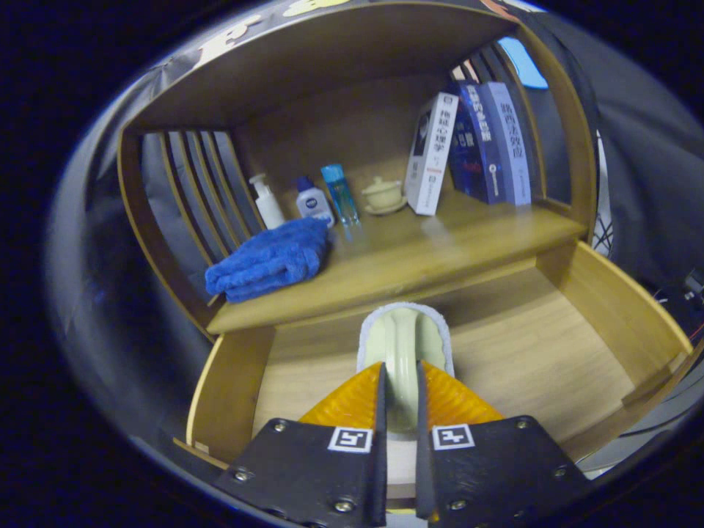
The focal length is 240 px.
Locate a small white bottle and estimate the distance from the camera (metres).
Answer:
[314, 202], 0.469 metres

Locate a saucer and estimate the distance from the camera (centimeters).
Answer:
[385, 210], 43.7 centimeters

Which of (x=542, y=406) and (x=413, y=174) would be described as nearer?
(x=542, y=406)

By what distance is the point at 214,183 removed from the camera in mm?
377

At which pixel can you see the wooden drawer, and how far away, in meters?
(606, 312), 0.155 meters

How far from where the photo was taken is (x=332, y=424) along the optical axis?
0.075 m

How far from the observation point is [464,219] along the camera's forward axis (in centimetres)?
32.5

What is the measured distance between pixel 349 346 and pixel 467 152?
0.413 m

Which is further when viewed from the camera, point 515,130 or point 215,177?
point 215,177

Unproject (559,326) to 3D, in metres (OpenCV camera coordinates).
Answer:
(0.265, 0.094, 0.216)

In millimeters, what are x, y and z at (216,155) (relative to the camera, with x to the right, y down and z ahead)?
(-294, -253, 387)

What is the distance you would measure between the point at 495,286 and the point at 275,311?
0.326m

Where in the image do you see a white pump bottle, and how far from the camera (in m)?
(267,202), 0.467 m

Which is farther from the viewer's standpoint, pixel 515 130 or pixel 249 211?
pixel 249 211

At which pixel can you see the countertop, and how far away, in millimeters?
(433,253), 268 millimeters

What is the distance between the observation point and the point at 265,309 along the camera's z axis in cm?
28.0

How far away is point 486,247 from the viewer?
238mm

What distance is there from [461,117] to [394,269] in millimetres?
316

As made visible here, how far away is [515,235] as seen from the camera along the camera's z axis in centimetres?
24.0

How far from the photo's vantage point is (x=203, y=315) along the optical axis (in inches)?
11.00

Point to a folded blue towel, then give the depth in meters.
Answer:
[272,258], 0.291 meters

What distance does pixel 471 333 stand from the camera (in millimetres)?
276

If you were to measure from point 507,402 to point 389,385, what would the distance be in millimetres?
172
